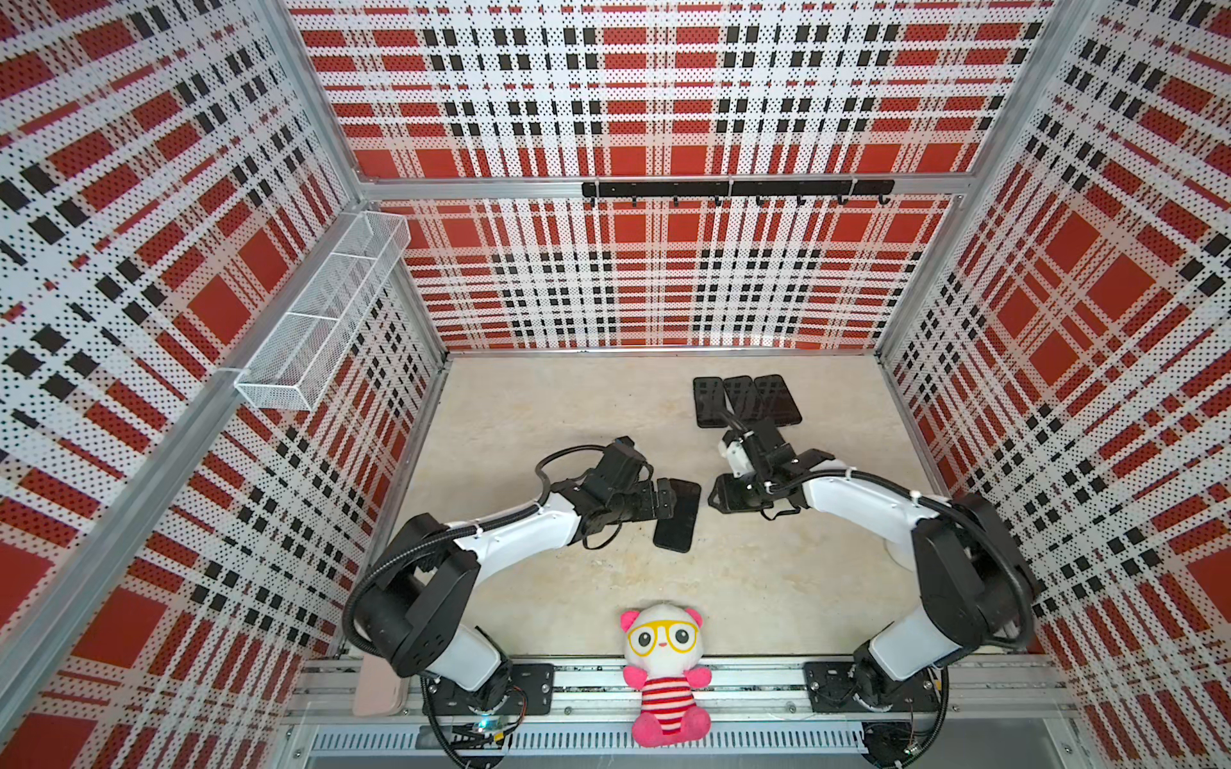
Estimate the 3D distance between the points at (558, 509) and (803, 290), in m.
0.848
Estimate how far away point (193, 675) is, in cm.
59.1
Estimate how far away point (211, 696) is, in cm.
61.1
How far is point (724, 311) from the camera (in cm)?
120.5
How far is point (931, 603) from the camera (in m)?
0.483
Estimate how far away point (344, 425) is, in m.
0.893
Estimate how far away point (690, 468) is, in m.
1.022
